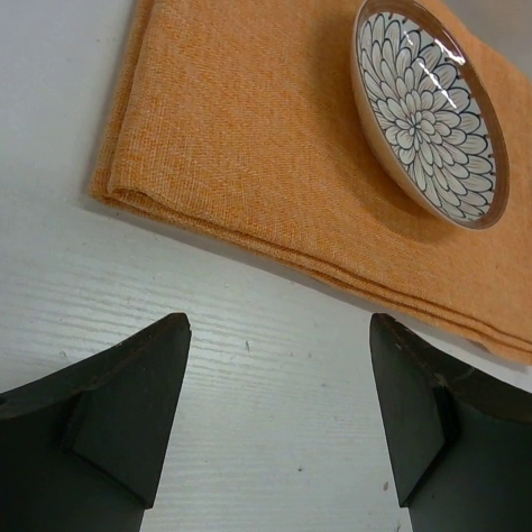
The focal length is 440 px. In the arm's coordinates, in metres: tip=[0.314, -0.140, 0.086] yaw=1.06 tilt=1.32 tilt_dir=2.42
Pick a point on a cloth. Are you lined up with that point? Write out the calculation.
Cloth: pixel (236, 145)
Spot straight below the gripper: (183, 358)
Error right in the image ≈ 0.012 m
Error up in the image ≈ 0.117 m
Image right, in the arm's axes = (cos(yaw), sin(yaw)) = (cos(1.06), sin(1.06)) = (0.489, 0.872)
Image up, in the arm's axes = (-sin(yaw), cos(yaw)) = (-0.872, 0.489)
Move = error right × image right + error up × image up = 0.012 × (0.489, 0.872) + 0.117 × (-0.872, 0.489) = (-0.096, 0.068) m
Target = tip + move = (0.314, -0.140) + (-0.096, 0.068) = (0.218, -0.072) m
Length of the move = √((-0.096)² + 0.068²) = 0.118 m
Lined up (within 0.02 m)? 0.118 ≥ 0.02, so no
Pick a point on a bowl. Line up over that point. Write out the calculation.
Bowl: pixel (430, 124)
Spot straight below the gripper: (183, 358)
Error right in the image ≈ 0.205 m
Error up in the image ≈ 0.228 m
Image right, in the arm's axes = (cos(yaw), sin(yaw)) = (cos(1.06), sin(1.06)) = (0.489, 0.872)
Image up, in the arm's axes = (-sin(yaw), cos(yaw)) = (-0.872, 0.489)
Move = error right × image right + error up × image up = 0.205 × (0.489, 0.872) + 0.228 × (-0.872, 0.489) = (-0.099, 0.290) m
Target = tip + move = (0.314, -0.140) + (-0.099, 0.290) = (0.215, 0.150) m
Length of the move = √((-0.099)² + 0.290²) = 0.306 m
Lined up before the move (within 0.02 m)? 0.306 ≥ 0.02, so no
